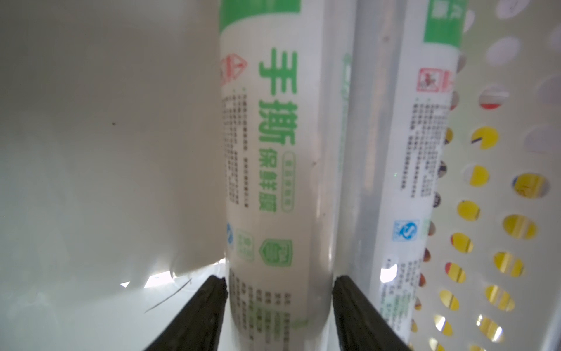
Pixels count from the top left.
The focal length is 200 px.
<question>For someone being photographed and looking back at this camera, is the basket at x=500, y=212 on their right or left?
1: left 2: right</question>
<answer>1</answer>
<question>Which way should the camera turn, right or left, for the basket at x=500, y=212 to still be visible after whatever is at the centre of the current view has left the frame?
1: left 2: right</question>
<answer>2</answer>
